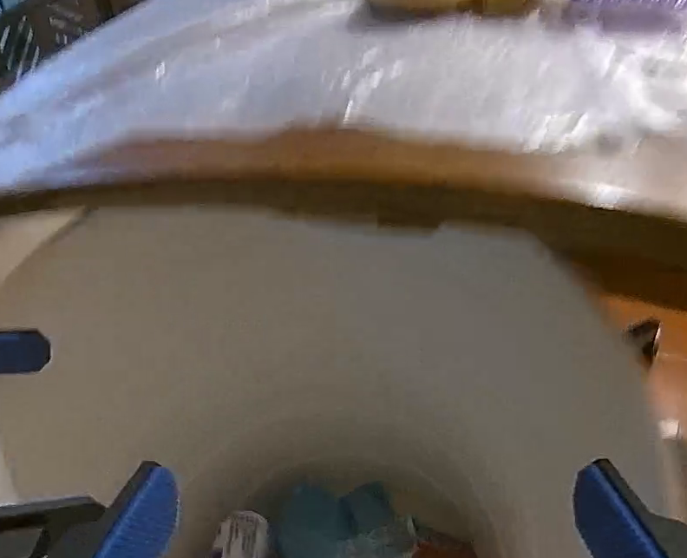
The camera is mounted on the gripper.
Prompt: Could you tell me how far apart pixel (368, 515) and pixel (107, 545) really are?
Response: 10.4in

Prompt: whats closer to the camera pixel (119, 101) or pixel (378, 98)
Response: pixel (378, 98)

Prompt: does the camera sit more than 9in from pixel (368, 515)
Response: yes

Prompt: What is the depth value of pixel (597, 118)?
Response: 5.0in

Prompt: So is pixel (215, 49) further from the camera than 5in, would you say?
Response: yes

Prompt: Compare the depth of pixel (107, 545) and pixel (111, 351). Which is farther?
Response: pixel (111, 351)

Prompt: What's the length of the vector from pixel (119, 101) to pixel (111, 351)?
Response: 4.6in

